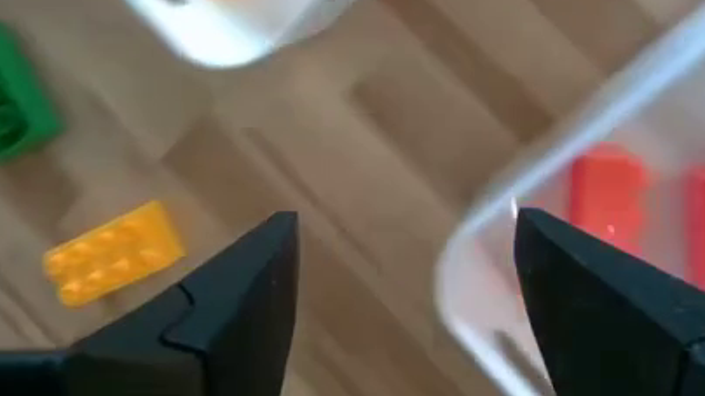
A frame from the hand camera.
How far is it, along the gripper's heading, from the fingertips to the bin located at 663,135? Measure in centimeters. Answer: 12.2 cm
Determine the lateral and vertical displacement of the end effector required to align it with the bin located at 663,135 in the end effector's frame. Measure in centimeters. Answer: Right by 11.4 cm, down by 2.6 cm
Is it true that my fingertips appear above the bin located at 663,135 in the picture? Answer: No
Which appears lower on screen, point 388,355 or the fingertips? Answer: Point 388,355
